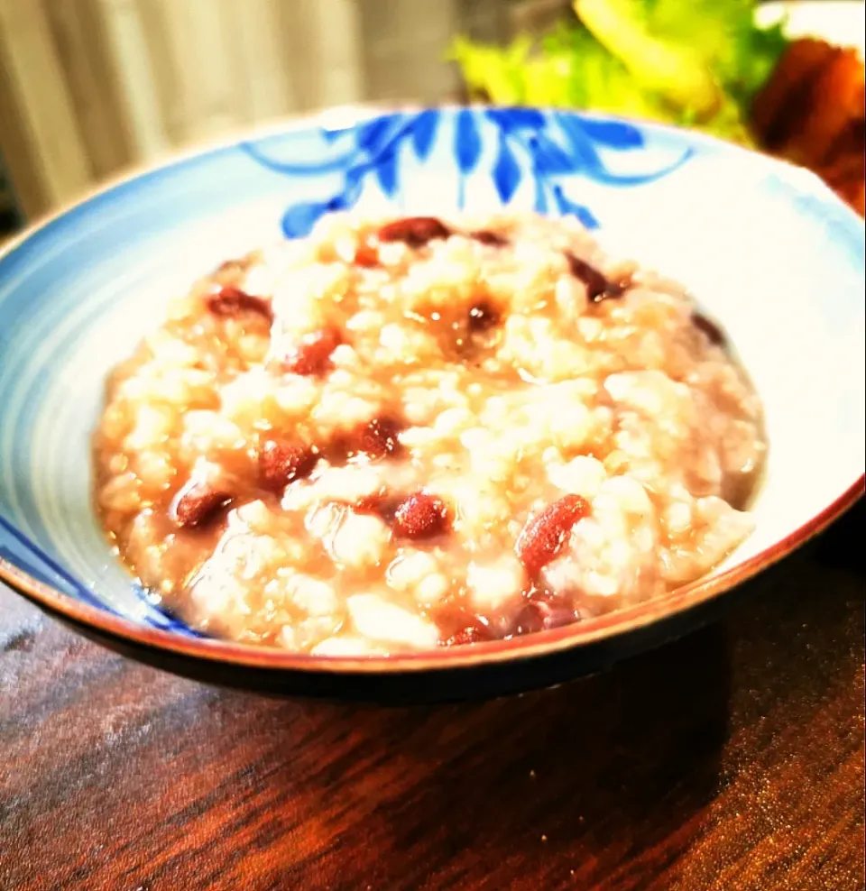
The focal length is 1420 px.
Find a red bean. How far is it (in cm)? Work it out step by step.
Location: (548, 532)
Edges: (522, 563), (579, 495)
Size in pixels = √((579 - 522)² + (563 - 495)²) = 89 px
Actual size ≈ 1.4 cm
Distance from the camera = focal length · actual size / size in pixels = 1420 · 1.4 / 89 = 22.3 cm
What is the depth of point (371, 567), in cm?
22.8
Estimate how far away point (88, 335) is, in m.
0.269
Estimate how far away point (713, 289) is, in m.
0.284
